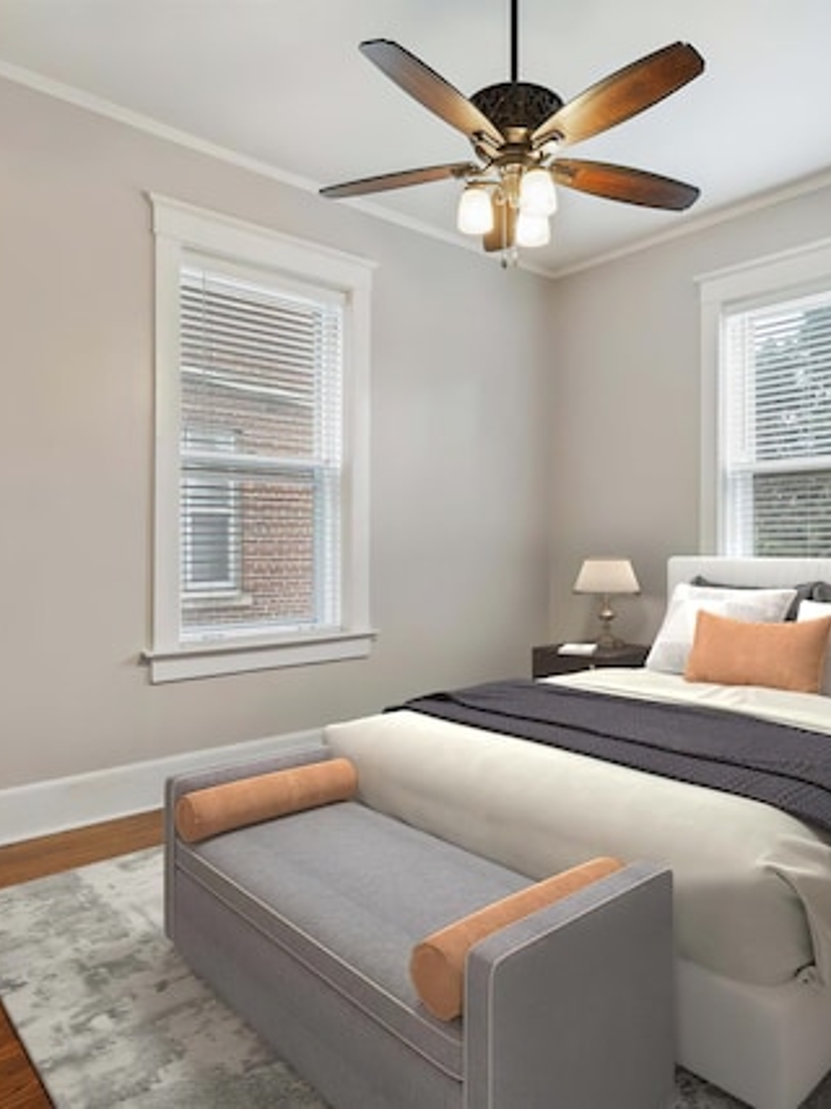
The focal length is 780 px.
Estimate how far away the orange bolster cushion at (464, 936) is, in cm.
131.2
